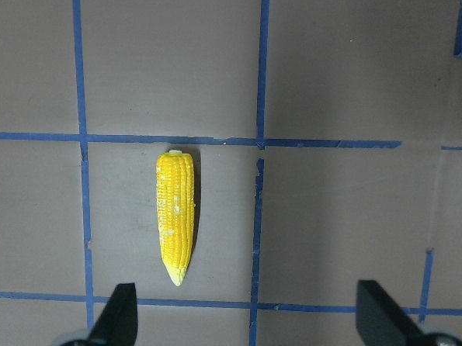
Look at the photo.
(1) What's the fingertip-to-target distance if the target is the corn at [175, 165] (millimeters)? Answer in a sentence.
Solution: The fingertips are 290 mm from the corn.
